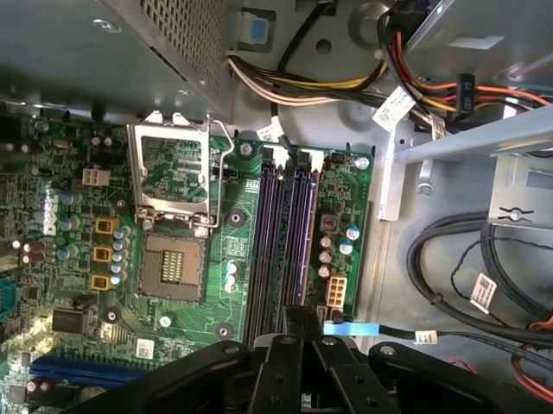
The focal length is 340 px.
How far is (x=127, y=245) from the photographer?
0.724ft

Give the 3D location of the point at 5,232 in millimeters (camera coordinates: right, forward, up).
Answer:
(-181, 225, -14)

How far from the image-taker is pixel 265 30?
21.7 centimetres

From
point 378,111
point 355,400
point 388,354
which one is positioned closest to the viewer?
point 355,400

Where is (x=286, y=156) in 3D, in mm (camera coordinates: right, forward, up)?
(5, 195, 31)

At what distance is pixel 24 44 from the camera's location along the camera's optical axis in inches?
4.22

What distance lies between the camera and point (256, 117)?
221 mm

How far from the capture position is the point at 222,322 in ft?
0.730

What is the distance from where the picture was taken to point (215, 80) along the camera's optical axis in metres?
0.174

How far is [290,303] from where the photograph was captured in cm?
21.3

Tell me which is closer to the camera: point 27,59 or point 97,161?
point 27,59

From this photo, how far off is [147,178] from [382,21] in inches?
6.27

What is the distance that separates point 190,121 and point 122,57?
3.28 inches

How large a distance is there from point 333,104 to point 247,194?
8.0 cm

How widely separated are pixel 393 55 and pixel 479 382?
0.476 ft

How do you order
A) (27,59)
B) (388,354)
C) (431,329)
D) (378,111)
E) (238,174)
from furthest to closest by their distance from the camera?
1. (431,329)
2. (238,174)
3. (378,111)
4. (27,59)
5. (388,354)

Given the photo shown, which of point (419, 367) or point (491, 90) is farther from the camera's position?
point (491, 90)

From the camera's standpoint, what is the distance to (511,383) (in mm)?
227

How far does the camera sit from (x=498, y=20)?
0.129 m

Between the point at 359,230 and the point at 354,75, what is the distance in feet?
0.325

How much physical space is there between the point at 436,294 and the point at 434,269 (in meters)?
0.020

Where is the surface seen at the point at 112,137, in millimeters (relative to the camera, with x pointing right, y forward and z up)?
(-105, 216, 47)

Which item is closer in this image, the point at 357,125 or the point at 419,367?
the point at 419,367
